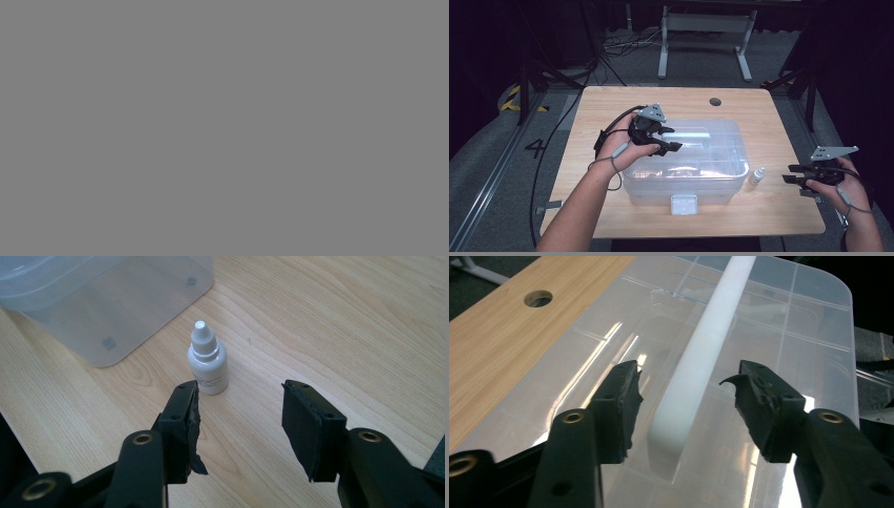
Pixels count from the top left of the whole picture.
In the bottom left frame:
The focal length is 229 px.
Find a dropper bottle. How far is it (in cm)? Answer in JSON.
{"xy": [208, 361], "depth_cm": 16.6}
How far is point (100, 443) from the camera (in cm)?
19.9
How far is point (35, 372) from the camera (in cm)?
23.2
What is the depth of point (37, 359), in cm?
23.9
